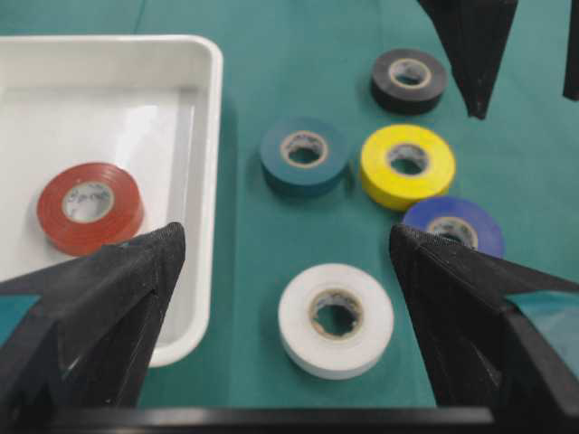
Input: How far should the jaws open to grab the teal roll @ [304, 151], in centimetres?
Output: 6.9 cm.
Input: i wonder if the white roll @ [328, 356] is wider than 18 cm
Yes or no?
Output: No.
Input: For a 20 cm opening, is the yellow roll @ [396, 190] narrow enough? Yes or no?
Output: Yes.
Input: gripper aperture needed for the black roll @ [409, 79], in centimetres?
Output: 6.6 cm.
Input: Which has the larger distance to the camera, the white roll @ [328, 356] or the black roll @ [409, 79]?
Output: The black roll.
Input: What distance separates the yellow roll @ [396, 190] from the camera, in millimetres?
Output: 444 mm.
